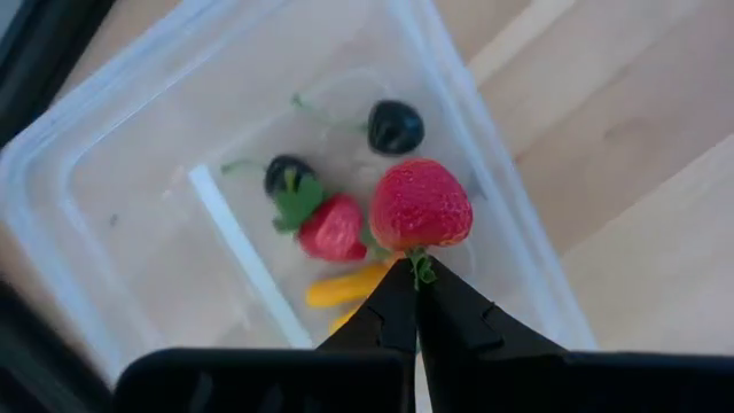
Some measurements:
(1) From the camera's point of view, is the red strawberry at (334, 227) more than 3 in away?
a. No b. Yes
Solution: b
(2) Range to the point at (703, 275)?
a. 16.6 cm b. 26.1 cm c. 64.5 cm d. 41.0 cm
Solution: a
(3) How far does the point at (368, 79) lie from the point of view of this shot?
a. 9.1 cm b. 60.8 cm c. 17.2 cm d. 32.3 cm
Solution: c
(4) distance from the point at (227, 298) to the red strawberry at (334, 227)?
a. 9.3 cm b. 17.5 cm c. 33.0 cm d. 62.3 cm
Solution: a
